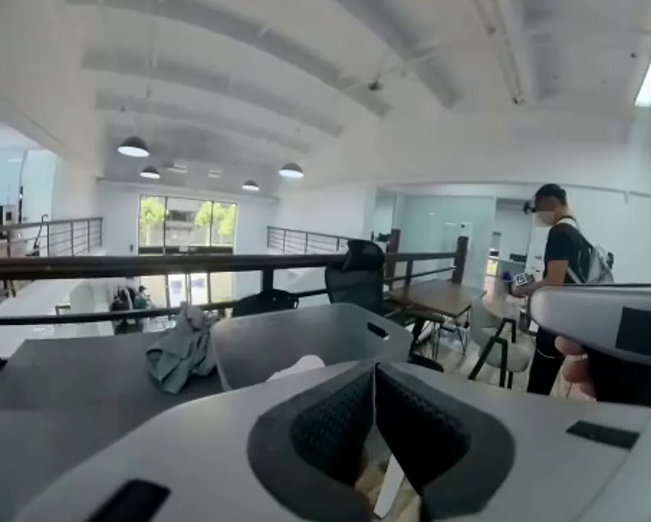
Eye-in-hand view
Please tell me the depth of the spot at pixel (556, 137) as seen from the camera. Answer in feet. 5.5 ft.
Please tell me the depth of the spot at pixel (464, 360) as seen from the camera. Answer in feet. 6.0 ft.
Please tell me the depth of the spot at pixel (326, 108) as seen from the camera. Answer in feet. 12.7 ft.
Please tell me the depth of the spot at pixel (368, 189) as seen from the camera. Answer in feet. 15.2 ft.
